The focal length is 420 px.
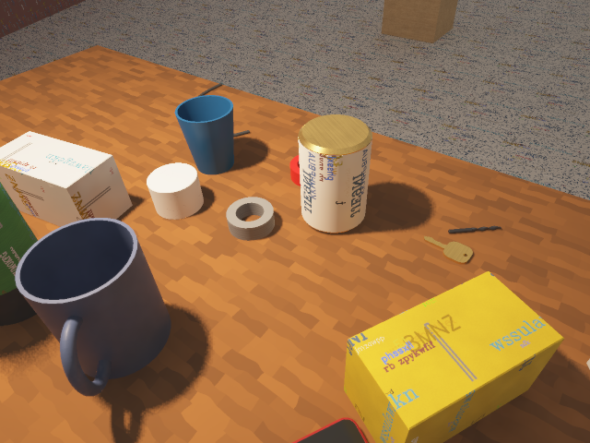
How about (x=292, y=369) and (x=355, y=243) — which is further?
(x=355, y=243)

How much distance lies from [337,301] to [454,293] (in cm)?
12.1

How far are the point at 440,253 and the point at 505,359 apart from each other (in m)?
0.180

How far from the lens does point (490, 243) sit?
1.464 ft

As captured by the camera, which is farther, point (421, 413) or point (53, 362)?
point (53, 362)

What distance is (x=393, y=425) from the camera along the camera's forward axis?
0.857ft

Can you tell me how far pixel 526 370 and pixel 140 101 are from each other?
69.1cm

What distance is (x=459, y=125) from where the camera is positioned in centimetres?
210.5

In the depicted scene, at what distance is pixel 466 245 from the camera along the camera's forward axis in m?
0.440

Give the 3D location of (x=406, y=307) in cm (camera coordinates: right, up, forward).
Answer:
(10.3, -8.0, 39.0)

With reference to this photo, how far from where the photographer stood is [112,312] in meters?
0.304

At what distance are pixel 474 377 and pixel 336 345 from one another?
129 millimetres

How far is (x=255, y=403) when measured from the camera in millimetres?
330

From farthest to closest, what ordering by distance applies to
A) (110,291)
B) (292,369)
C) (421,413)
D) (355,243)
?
(355,243) > (292,369) > (110,291) > (421,413)

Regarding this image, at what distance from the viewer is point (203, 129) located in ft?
1.649

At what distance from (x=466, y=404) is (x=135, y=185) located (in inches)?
17.94

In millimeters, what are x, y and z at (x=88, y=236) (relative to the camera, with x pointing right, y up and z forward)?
(-173, -13, 351)

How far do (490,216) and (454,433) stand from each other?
0.853 ft

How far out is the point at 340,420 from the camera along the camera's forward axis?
0.310 m

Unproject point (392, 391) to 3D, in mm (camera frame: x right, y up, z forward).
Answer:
(59, -104, 256)

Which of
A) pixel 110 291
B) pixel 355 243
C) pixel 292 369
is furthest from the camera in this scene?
pixel 355 243

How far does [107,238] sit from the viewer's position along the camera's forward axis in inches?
13.99

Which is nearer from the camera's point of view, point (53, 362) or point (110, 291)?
point (110, 291)
